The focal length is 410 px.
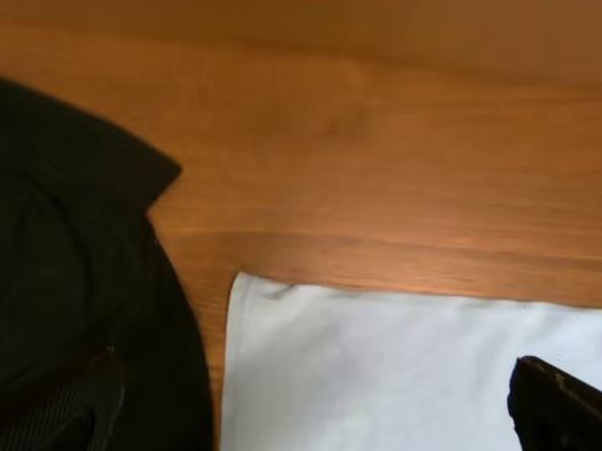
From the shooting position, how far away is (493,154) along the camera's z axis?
340 millimetres

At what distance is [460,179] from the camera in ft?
1.094

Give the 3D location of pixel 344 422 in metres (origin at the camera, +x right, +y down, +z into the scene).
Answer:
(0.031, 0.140, 0.286)

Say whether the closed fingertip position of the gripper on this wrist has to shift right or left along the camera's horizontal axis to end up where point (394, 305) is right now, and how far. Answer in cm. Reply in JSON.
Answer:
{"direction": "right", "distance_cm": 6.8}

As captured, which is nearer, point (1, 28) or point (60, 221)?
point (60, 221)

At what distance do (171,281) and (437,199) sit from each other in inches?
8.57

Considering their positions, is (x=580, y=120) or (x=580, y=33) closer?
(x=580, y=33)

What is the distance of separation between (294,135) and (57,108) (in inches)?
7.58

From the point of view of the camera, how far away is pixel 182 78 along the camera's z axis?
0.352m

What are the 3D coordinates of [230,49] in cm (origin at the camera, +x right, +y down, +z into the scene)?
(-6.1, -15.4, 35.8)

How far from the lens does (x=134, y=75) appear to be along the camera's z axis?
352 millimetres

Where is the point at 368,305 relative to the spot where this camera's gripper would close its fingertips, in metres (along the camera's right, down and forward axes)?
(0.048, 0.026, 0.212)

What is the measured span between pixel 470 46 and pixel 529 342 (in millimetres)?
238

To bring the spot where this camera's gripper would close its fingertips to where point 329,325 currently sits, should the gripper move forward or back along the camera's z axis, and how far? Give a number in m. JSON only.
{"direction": "forward", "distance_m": 0.208}

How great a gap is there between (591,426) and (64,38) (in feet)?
1.428

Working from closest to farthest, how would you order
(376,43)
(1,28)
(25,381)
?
(25,381) < (376,43) < (1,28)

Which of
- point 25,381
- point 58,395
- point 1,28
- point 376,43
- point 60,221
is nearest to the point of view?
point 58,395

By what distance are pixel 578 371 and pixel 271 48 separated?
1.182ft

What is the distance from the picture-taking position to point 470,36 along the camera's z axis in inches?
12.15

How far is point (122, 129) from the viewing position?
0.338m

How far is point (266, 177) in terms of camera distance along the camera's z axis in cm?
33.1

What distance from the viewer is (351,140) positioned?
340mm

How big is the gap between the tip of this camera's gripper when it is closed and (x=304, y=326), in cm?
21.1

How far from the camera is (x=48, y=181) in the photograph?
12.42 inches

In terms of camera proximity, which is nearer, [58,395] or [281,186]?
[58,395]

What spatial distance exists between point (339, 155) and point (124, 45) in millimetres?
210

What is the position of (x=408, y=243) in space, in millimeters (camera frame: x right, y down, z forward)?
(85, 14, 319)
